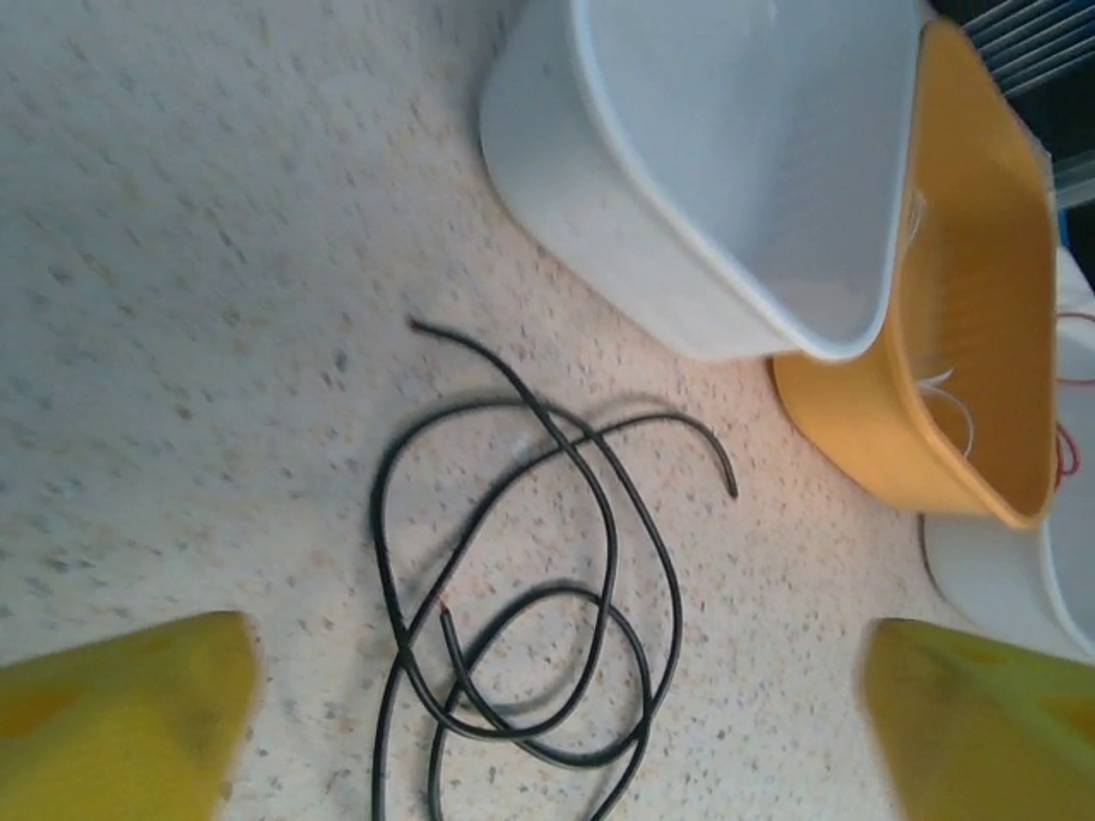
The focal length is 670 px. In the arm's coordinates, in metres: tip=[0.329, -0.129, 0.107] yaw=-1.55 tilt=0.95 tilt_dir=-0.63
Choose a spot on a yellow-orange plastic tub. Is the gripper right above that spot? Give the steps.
Yellow-orange plastic tub: at (970, 303)
Going straight down, the gripper lands at: (310, 613)
Error right in the image ≈ 0.373 m
Error up in the image ≈ 0.169 m
Image right, in the arm's axes = (cos(yaw), sin(yaw)) = (cos(-1.55), sin(-1.55)) = (0.021, -1.000)
Image up, in the arm's axes = (-sin(yaw), cos(yaw)) = (1.000, 0.021)
Move = error right × image right + error up × image up = 0.373 × (0.021, -1.000) + 0.169 × (1.000, 0.021) = (0.177, -0.369) m
New position = tip + move = (0.329, -0.129) + (0.177, -0.369) = (0.506, -0.498) m
Length of the move = √(0.177² + (-0.369)²) = 0.409 m
Lined up (within 0.02 m)? 0.409 ≥ 0.02, so no
